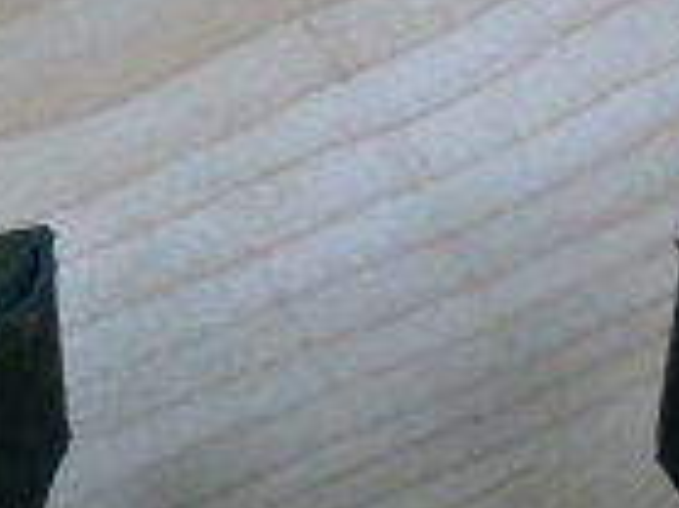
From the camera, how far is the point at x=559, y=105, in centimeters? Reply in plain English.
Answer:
Measured from the camera, the point at x=559, y=105 is 14.1 centimeters away.
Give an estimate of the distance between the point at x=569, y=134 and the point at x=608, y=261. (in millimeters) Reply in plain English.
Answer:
The point at x=569, y=134 and the point at x=608, y=261 are 18 millimeters apart.
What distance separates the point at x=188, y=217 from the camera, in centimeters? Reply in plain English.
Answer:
The point at x=188, y=217 has a depth from the camera of 13.2 centimeters.
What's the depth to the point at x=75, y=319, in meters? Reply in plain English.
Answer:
The range from the camera to the point at x=75, y=319 is 0.126 meters.
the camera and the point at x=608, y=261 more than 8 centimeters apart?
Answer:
Yes
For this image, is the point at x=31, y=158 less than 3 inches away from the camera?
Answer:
No
